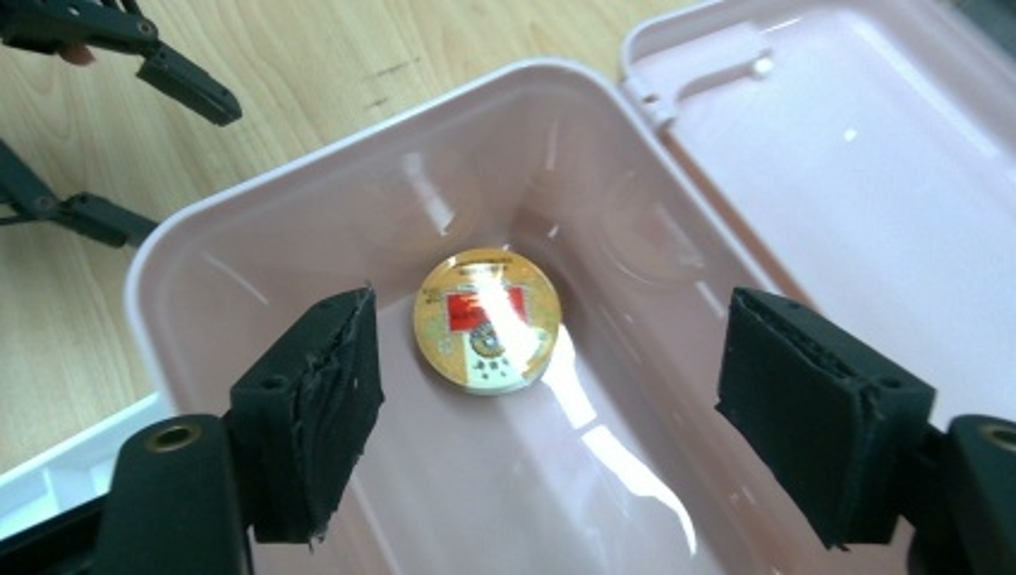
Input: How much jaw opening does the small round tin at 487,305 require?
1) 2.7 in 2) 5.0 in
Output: 1) 2.7 in
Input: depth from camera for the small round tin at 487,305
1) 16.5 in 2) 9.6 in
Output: 2) 9.6 in
